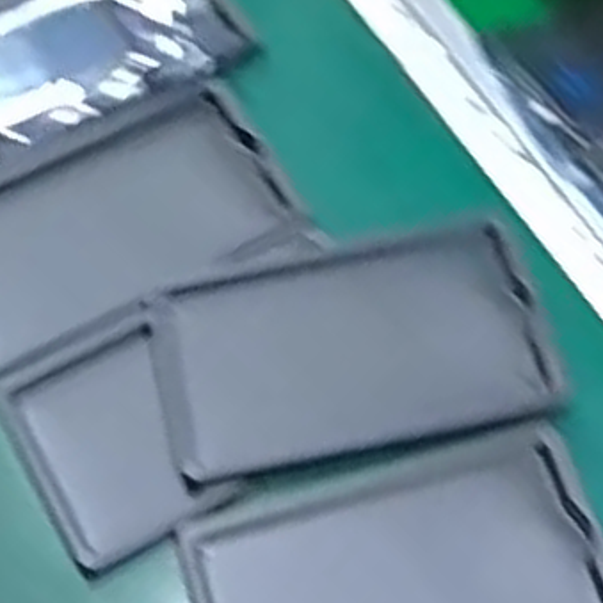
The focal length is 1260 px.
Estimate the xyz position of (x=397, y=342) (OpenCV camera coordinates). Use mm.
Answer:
(40, 17, 524)

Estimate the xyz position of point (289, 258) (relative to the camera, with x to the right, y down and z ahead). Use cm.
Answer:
(-0.5, -1.9, 54.7)

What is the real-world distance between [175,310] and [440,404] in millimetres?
118

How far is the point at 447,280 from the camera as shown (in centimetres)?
53.6

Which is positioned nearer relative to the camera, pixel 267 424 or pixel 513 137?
pixel 267 424

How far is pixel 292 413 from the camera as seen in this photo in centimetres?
50.7

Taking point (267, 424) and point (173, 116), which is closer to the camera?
point (267, 424)

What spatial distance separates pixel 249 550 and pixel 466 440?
0.098 m

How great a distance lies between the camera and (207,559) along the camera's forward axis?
0.497 m

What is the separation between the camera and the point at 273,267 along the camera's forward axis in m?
0.544

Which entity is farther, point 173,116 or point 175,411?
point 173,116

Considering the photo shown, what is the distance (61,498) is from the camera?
1.652ft

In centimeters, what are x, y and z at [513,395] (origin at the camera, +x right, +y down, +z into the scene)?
(8.6, 3.8, 51.1)

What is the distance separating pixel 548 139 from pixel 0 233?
0.842ft

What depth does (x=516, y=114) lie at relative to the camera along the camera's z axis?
0.601 m

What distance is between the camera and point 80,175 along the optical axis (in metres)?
0.575

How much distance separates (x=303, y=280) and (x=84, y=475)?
0.404 feet

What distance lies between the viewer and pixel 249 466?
0.499m

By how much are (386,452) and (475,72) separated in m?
0.208

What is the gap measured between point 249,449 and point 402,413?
63 mm

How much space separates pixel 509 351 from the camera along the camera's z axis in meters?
0.518
